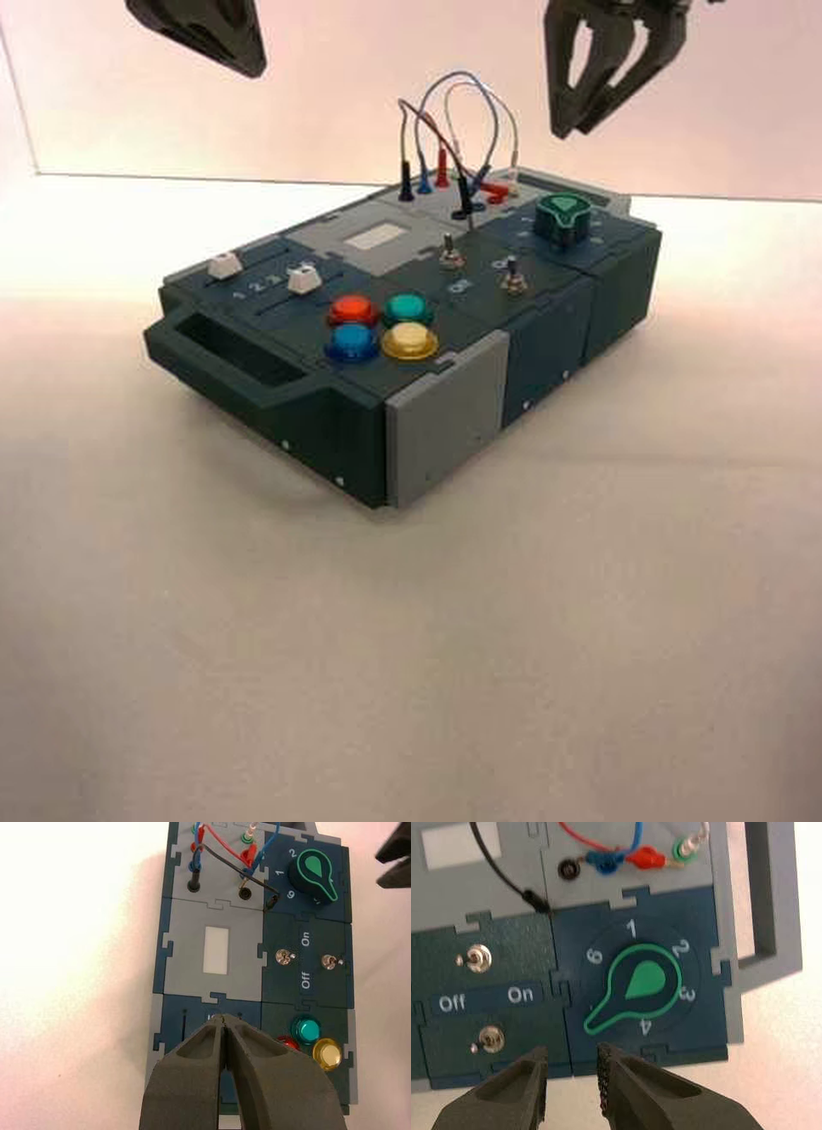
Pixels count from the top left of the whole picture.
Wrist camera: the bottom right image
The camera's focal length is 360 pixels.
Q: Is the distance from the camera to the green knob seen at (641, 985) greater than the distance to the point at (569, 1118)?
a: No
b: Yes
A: a: No
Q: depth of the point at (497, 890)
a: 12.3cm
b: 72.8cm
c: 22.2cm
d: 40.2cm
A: c: 22.2cm
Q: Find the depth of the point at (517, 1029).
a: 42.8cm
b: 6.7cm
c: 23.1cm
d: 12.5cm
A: c: 23.1cm
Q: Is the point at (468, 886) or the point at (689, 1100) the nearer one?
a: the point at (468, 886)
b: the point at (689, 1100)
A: b: the point at (689, 1100)
